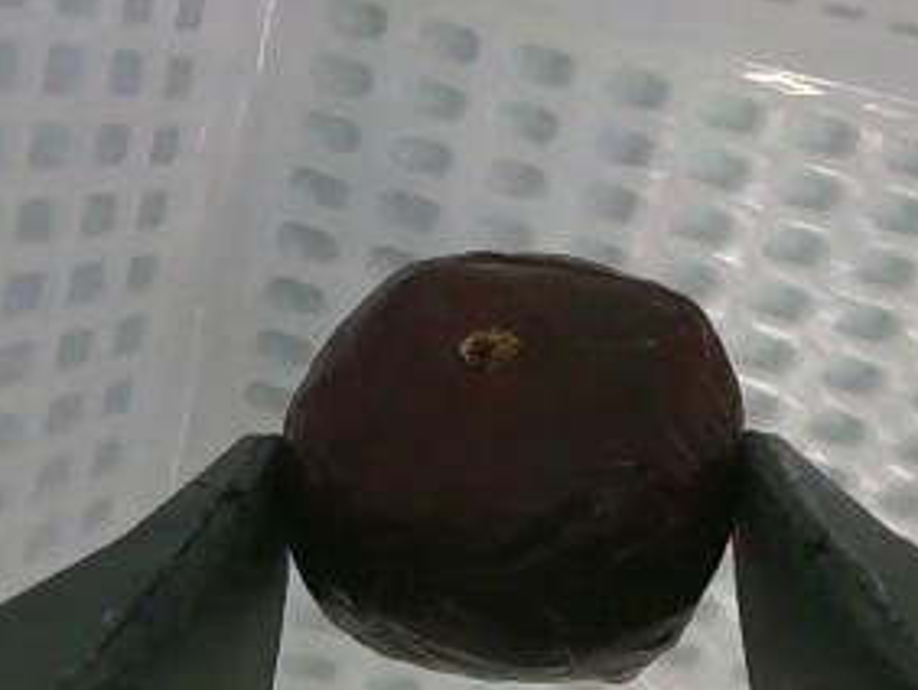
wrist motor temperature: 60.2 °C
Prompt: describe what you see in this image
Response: Two dark gripper fingers hold a round, dark reddish-brown object with a small tan spot, in front of a white plastic basket with rows of holes.

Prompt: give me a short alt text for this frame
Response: Gripper holding dark round object over white basket

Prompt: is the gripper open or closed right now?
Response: It's partly open, with its two fingers on either side of a dark round object.

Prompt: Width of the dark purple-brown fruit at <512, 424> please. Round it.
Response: Best guess: 5cm.

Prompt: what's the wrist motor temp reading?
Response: 60.2 °C

